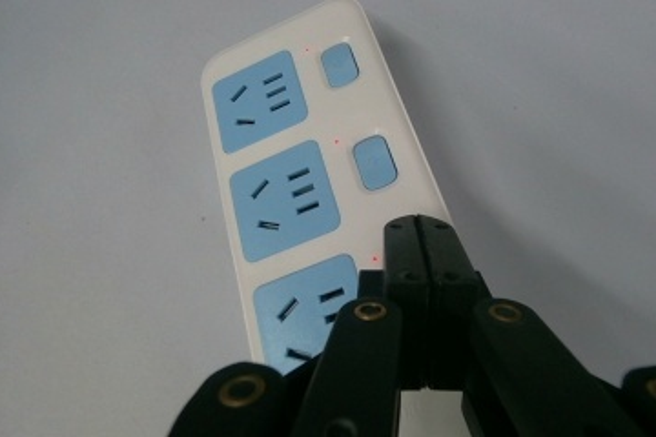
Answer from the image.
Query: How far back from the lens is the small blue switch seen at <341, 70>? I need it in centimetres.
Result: 13.9
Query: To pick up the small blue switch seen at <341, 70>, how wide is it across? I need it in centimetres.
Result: 1.1
